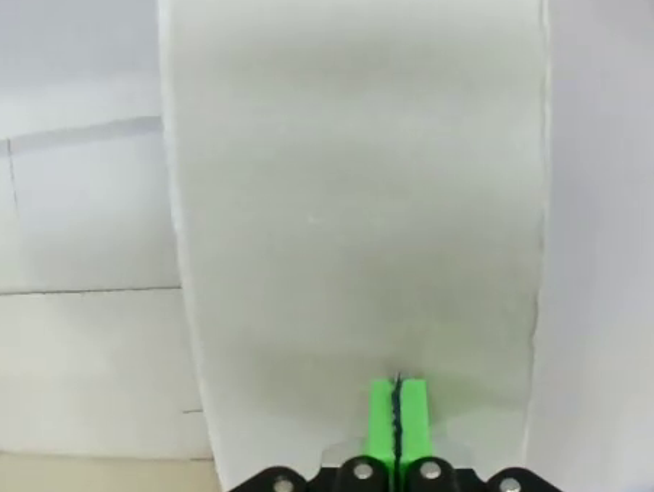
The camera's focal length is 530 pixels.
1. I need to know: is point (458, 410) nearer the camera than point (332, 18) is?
no
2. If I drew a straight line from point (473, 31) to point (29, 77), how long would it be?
24.4 centimetres
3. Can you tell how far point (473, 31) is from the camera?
15.2 centimetres
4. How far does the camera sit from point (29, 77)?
25.6 centimetres
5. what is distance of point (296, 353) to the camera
18.6 centimetres
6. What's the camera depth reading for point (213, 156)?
16.9 centimetres
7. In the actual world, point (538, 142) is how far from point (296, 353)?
11.3 centimetres
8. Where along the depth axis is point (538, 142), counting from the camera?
16.0 centimetres
